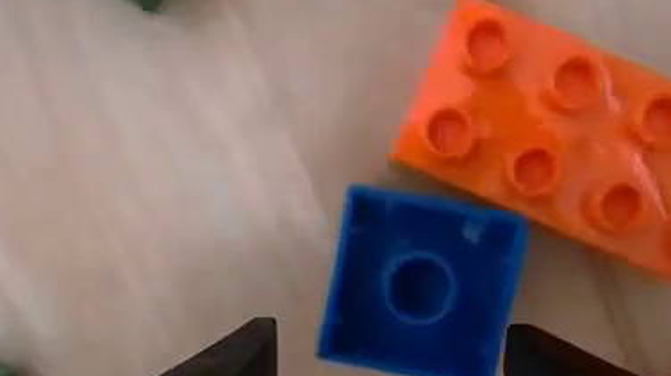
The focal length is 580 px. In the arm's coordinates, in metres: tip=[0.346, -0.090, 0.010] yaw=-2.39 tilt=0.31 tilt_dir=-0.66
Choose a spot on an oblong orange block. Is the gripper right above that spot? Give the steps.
Oblong orange block: at (593, 138)
Where the gripper would land: (401, 352)
Error right in the picture ≈ 0.033 m
Error up in the picture ≈ 0.040 m
Picture right, in the arm's axes = (cos(yaw), sin(yaw)) = (cos(-2.39), sin(-2.39)) = (-0.731, -0.683)
Picture up, in the arm's axes = (-sin(yaw), cos(yaw)) = (0.683, -0.731)
Move = error right × picture right + error up × picture up = 0.033 × (-0.731, -0.683) + 0.040 × (0.683, -0.731) = (0.003, -0.052) m
Target = tip + move = (0.346, -0.090) + (0.003, -0.052) = (0.349, -0.142) m
Length of the move = √(0.003² + (-0.052)²) = 0.052 m
Lined up (within 0.02 m)? 0.052 ≥ 0.02, so no
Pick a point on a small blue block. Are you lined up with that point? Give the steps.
Small blue block: at (422, 287)
Where the gripper would land: (401, 352)
Error right in the picture ≈ 0.004 m
Error up in the picture ≈ 0.013 m
Picture right, in the arm's axes = (cos(yaw), sin(yaw)) = (cos(-2.39), sin(-2.39)) = (-0.731, -0.683)
Picture up, in the arm's axes = (-sin(yaw), cos(yaw)) = (0.683, -0.731)
Move = error right × picture right + error up × picture up = 0.004 × (-0.731, -0.683) + 0.013 × (0.683, -0.731) = (0.006, -0.012) m
Target = tip + move = (0.346, -0.090) + (0.006, -0.012) = (0.352, -0.102) m
Length of the move = √(0.006² + (-0.012)²) = 0.013 m
Lined up (within 0.02 m)? 0.013 < 0.02, so yes
